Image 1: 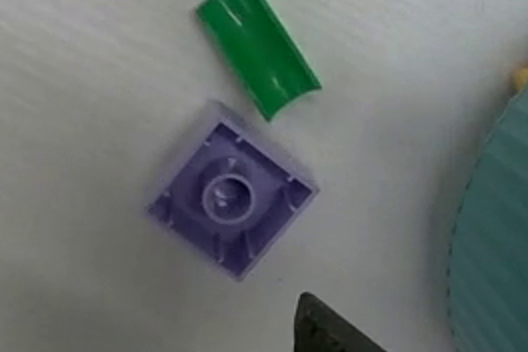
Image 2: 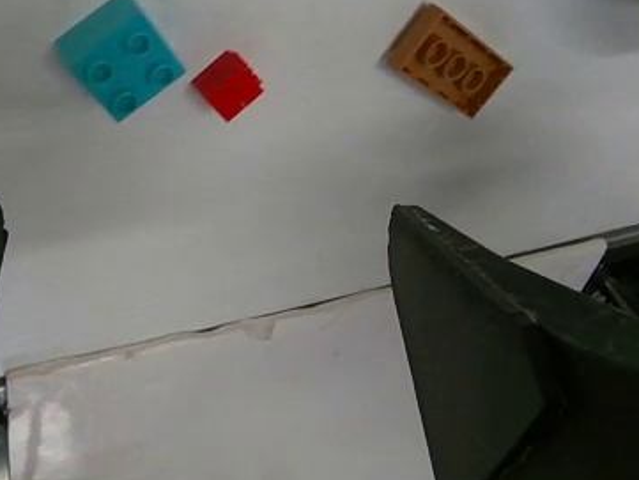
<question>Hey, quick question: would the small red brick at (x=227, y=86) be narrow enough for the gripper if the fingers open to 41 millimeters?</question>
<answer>yes</answer>
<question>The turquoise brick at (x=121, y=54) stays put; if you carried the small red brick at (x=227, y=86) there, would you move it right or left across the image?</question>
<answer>left</answer>
